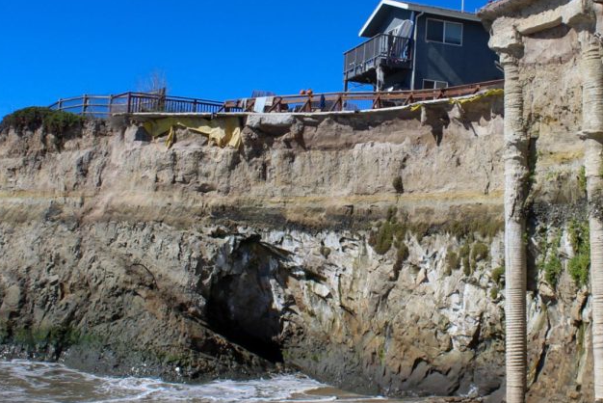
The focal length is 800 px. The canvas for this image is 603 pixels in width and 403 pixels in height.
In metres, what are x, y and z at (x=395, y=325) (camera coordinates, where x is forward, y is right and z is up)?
(20.24, 2.39, -3.11)

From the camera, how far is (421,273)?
20175 mm

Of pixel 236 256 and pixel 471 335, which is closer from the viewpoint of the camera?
pixel 471 335

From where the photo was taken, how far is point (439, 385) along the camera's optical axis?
1894cm

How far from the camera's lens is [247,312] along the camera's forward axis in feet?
79.4

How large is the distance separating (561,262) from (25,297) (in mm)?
18748

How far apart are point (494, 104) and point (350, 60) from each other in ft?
44.1

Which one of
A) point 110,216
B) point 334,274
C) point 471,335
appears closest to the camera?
point 471,335

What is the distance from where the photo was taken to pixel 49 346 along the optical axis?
2504 cm

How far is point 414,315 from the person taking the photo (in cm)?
1987

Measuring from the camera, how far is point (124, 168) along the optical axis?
2704 cm

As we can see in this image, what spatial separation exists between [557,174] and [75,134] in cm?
1966

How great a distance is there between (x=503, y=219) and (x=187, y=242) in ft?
32.9

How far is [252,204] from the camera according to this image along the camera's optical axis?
959 inches

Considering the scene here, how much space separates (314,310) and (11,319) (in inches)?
403

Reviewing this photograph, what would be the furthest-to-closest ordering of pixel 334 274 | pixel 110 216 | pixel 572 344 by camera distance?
pixel 110 216 → pixel 334 274 → pixel 572 344

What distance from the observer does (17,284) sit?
27104 mm

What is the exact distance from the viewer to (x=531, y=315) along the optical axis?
14.5 metres

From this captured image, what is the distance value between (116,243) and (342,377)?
29.2 feet

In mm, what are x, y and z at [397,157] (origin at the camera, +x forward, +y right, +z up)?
(22269, 2708, 1235)

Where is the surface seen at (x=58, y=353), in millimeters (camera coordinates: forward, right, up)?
(24786, -7110, -4423)

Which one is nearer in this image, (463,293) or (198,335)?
(463,293)
